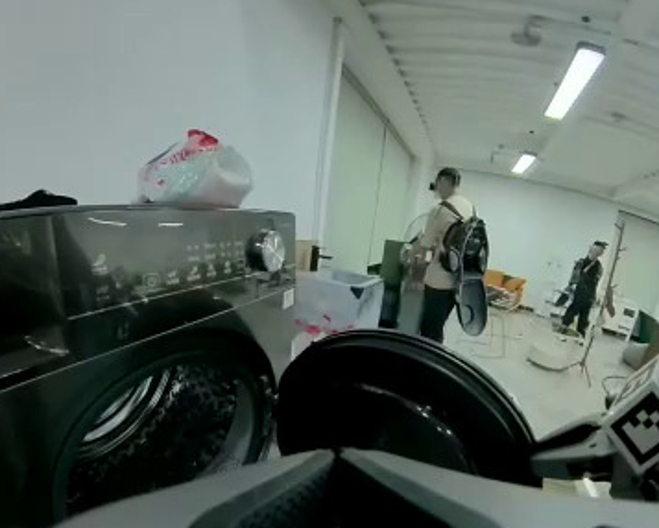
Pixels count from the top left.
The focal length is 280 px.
Which object, the door seen at (386, 412) or point (421, 124), has more distance to the camera?

That's point (421, 124).

Is point (442, 484) set back farther from the camera than point (464, 384)?

No.

Camera distance of point (316, 327) in mm?

1501 mm from the camera.

Estimate the distance between the camera and point (117, 113). (in mm)

Approximately 753 mm.

For point (432, 359) and point (399, 229), whose distance to the camera is larger?

Point (399, 229) is the more distant one.

How far is point (117, 113) from the door seen at (386, 412) in mm?

Estimated: 1121 mm.

How far is point (432, 359) located from point (399, 229) in mm?

Looks like 4727 mm.

